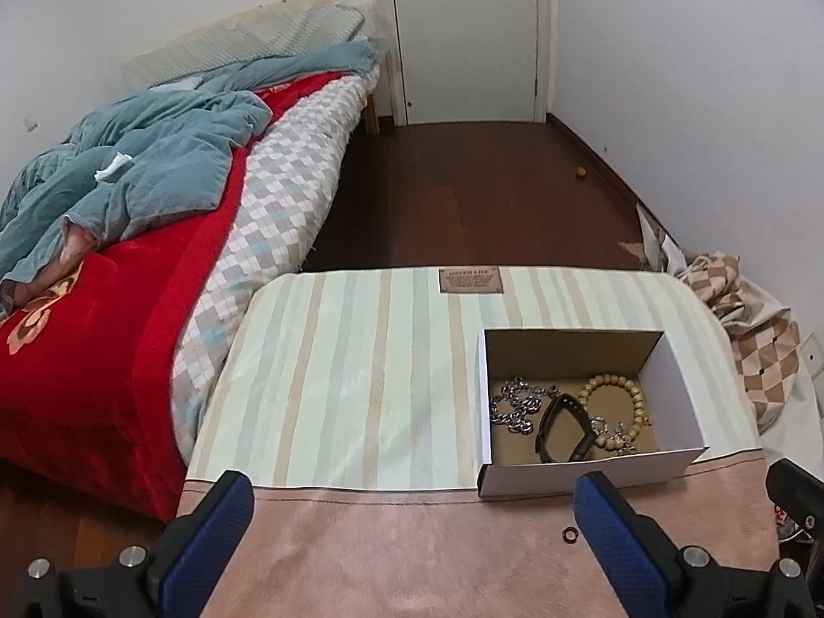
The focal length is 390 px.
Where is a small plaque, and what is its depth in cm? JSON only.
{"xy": [456, 279], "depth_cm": 45.9}
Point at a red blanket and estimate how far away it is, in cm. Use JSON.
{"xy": [92, 405], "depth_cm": 35.4}
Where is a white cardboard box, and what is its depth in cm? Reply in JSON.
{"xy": [543, 356], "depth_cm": 33.7}
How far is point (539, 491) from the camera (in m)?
0.286
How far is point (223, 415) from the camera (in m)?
0.365
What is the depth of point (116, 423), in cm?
36.4
